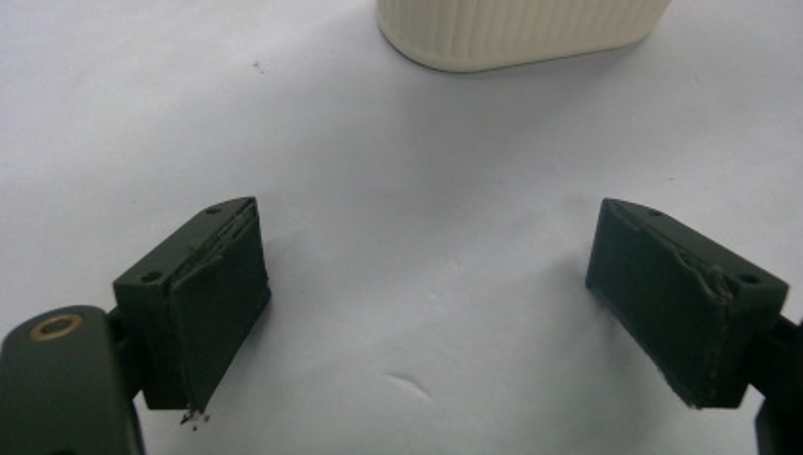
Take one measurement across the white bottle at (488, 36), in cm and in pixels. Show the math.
Physical size: about 8.6 cm
Endpoints: (385, 36), (646, 36)
Size in the image = 646 - 385 = 261 px
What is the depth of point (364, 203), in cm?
11.1
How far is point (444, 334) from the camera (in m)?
0.10
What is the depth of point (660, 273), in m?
0.07
